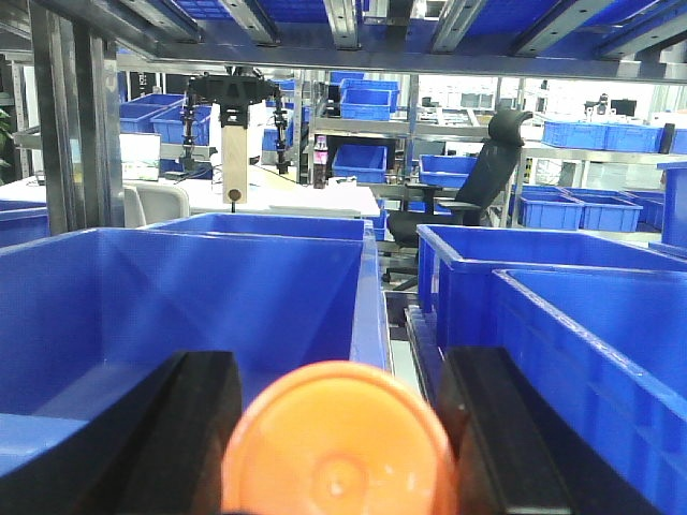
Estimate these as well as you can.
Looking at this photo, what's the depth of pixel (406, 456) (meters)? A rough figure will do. As far as I can tell, pixel (406, 456) is 0.09 m from the camera.
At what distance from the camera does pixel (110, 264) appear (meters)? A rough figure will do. As far as I can tell, pixel (110, 264) is 0.62 m from the camera.
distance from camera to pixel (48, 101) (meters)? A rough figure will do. The z-distance from the camera to pixel (48, 101) is 0.79 m.
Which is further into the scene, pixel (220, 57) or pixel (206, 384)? Comparing pixel (206, 384) and pixel (220, 57), the more distant object is pixel (220, 57).
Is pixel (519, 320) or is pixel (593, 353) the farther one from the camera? Out of pixel (519, 320) and pixel (593, 353), the one further from the camera is pixel (519, 320).
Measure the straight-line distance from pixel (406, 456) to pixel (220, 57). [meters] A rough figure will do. A straight line from pixel (406, 456) to pixel (220, 57) would be 0.92 m long.
